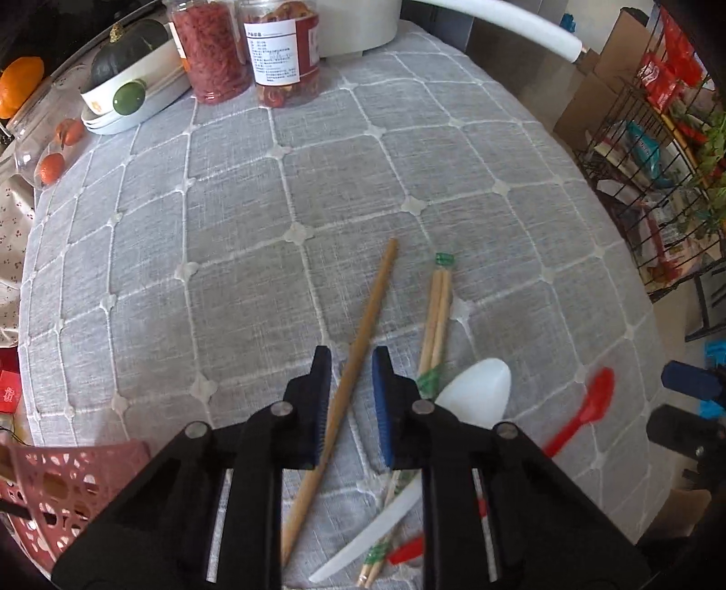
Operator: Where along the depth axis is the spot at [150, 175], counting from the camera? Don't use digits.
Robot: seventeen centimetres
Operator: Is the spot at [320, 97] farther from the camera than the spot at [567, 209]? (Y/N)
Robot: Y
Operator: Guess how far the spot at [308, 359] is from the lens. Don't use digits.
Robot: thirteen centimetres
